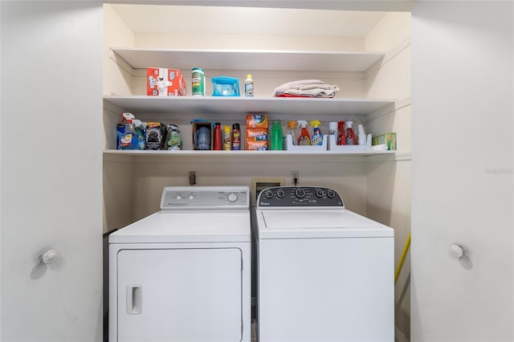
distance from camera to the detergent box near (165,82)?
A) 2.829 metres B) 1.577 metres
B) 1.577 metres
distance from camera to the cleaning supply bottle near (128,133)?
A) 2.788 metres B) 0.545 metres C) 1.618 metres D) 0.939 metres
C) 1.618 metres
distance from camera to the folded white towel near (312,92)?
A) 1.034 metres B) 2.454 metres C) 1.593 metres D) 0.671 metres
C) 1.593 metres
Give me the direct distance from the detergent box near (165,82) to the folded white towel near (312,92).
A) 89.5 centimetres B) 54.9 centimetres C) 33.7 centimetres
A) 89.5 centimetres
